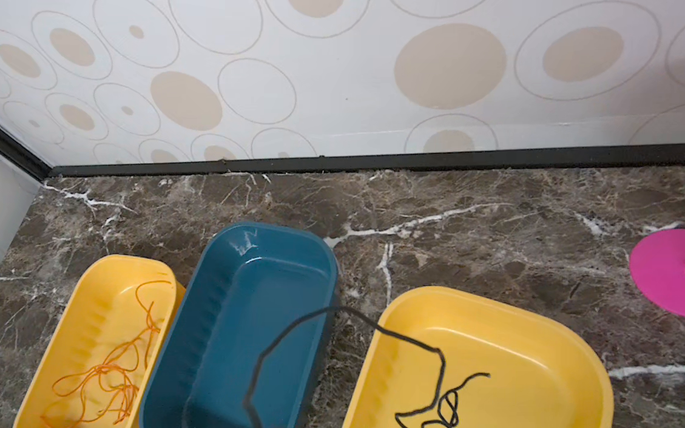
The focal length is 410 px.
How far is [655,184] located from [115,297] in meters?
0.619

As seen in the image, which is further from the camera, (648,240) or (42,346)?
(42,346)

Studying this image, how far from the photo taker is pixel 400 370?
404mm

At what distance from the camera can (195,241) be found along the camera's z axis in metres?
0.542

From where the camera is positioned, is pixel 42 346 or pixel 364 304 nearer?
pixel 364 304

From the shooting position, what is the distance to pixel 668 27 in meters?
0.389

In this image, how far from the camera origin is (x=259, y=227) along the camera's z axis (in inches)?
17.53

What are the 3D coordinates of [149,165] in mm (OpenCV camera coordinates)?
(-342, -80, 667)

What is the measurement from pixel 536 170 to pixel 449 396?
0.241m

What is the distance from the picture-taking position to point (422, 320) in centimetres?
41.1

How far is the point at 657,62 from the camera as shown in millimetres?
416

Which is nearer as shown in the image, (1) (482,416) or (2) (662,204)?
(1) (482,416)

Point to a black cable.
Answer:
(440,421)

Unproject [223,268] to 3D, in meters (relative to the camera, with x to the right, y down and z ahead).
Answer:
(-0.146, 0.062, 0.475)

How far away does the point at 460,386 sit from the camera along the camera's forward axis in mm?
389

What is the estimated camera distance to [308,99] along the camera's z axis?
507 mm

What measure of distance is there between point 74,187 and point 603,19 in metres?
0.759

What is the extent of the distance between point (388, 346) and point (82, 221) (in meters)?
0.544
